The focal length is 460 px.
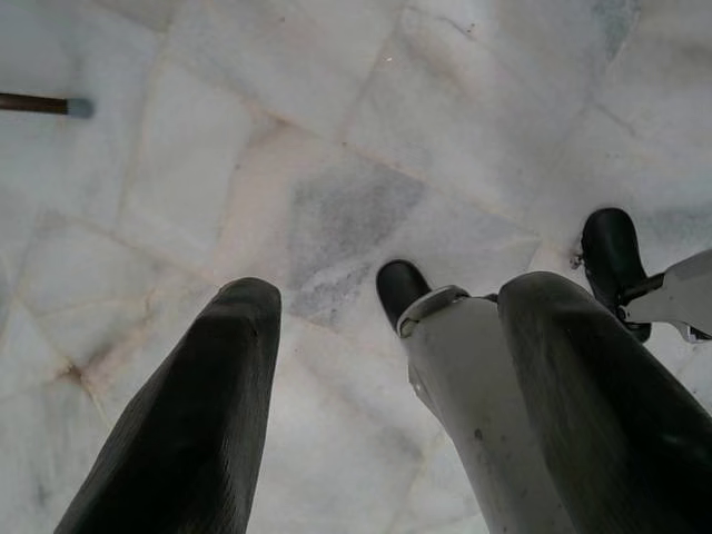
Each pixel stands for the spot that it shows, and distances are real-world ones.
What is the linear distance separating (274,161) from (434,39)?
0.267 m

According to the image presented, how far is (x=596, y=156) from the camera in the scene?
61.3 centimetres

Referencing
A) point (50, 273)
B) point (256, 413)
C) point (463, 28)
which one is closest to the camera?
point (256, 413)

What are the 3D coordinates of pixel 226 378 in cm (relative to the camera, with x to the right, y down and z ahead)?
(-1.9, 1.5, 6.3)

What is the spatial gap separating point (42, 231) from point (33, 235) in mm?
14

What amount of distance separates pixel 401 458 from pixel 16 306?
61.1cm

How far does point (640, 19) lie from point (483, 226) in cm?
33.2

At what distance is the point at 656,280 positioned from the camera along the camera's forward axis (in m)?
0.498

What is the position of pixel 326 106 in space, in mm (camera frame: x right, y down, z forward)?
(-47, -220, 609)

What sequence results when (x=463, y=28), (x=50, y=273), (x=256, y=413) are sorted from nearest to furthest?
(x=256, y=413) → (x=463, y=28) → (x=50, y=273)

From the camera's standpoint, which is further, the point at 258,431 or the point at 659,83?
the point at 659,83

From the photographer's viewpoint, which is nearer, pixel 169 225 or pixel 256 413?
pixel 256 413

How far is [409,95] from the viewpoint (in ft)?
1.986

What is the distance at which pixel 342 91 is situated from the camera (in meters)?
0.606

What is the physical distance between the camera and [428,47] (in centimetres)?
59.6

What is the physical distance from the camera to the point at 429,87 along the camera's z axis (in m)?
0.603

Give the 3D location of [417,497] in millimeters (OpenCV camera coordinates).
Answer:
(85, 343, 682)

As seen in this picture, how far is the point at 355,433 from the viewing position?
670 mm

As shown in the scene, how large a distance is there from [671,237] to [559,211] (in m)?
0.162

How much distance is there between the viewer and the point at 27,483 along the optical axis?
2.324 ft

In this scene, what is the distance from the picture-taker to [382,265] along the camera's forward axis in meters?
0.636

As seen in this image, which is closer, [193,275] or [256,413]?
[256,413]

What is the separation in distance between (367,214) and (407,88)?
0.575 ft
